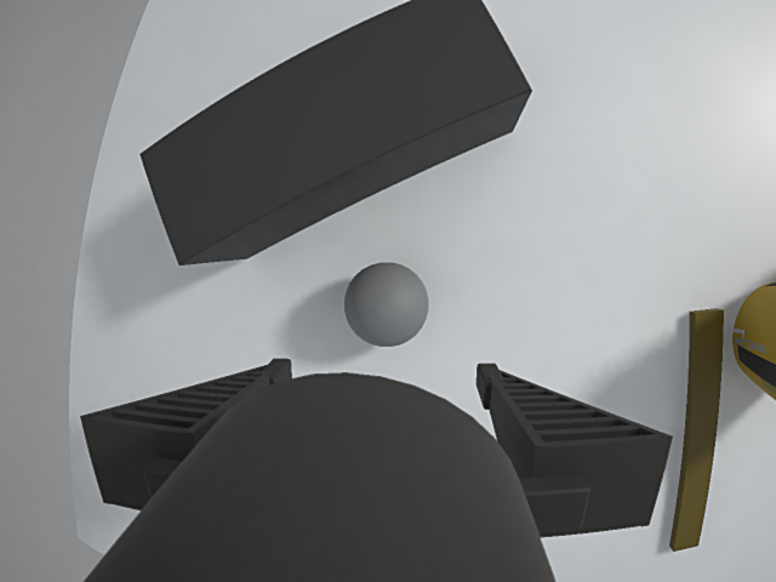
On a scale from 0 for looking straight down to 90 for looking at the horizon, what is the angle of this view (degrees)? 11
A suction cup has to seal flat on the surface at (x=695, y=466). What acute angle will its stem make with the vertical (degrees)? 0
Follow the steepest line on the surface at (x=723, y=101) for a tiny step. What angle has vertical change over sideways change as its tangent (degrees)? 0
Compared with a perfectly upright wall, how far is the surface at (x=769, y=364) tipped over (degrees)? 3
